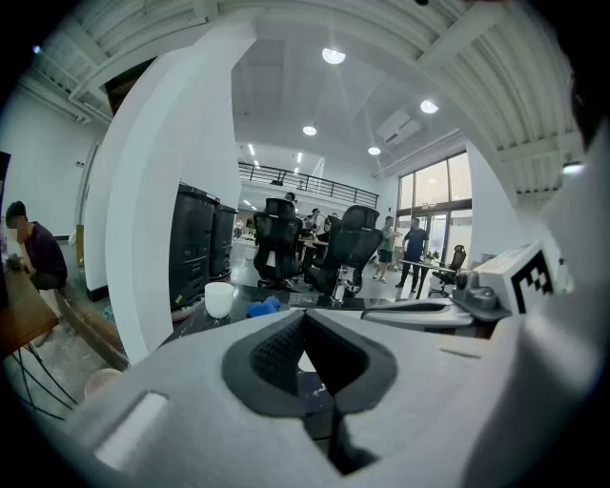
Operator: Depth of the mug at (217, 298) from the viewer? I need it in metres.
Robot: 0.32 m
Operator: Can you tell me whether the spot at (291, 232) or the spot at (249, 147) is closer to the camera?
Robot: the spot at (291, 232)
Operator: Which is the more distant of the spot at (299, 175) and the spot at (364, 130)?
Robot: the spot at (299, 175)
